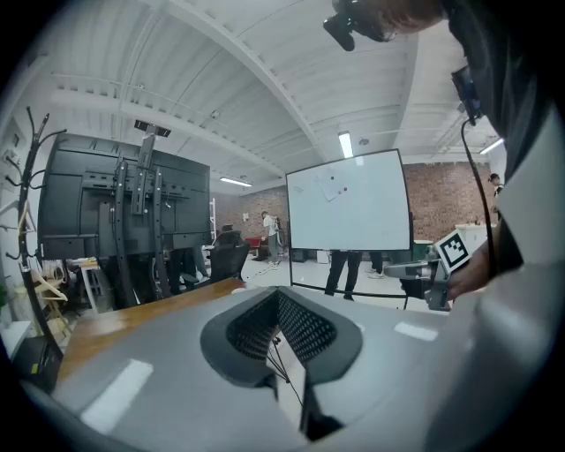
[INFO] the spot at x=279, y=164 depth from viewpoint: 3494 millimeters
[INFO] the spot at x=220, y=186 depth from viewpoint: 3738 millimeters
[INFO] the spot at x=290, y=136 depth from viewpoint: 2342 millimeters
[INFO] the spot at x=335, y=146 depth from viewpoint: 2644 millimeters
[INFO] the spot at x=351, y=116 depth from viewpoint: 1678 millimeters
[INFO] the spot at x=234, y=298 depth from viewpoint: 86 millimeters
